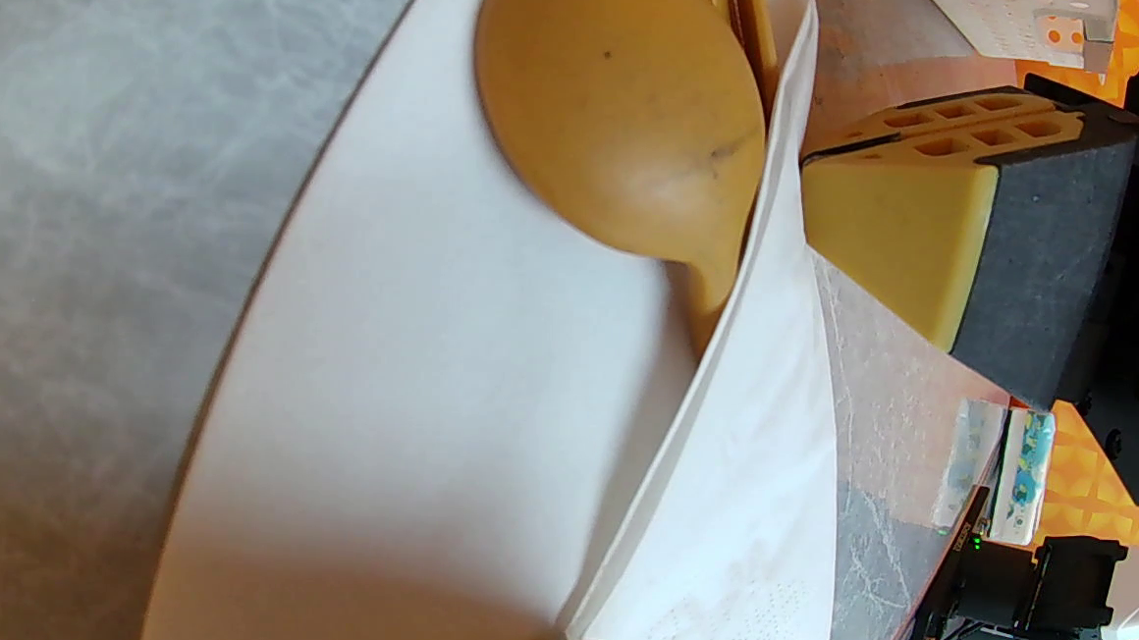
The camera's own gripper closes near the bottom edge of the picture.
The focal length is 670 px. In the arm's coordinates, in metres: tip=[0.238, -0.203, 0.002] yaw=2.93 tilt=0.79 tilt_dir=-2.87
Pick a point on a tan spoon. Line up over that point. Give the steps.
Tan spoon: pixel (618, 87)
Spot straight below the gripper: (509, 632)
Gap right in the picture ≈ 0.002 m
Gap up in the picture ≈ 0.075 m
Picture right, in the arm's axes = (cos(yaw), sin(yaw)) = (cos(2.93), sin(2.93)) = (-0.978, 0.210)
Picture up, in the arm's axes = (-sin(yaw), cos(yaw)) = (-0.210, -0.978)
Move = gap right × picture right + gap up × picture up = 0.002 × (-0.978, 0.210) + 0.075 × (-0.210, -0.978) = (-0.018, -0.073) m
Goal = tip + move = (0.238, -0.203) + (-0.018, -0.073) = (0.220, -0.276) m
Length of the move = √((-0.018)² + (-0.073)²) = 0.075 m
Already lined up (within 0.02 m)? 0.075 ≥ 0.02, so no
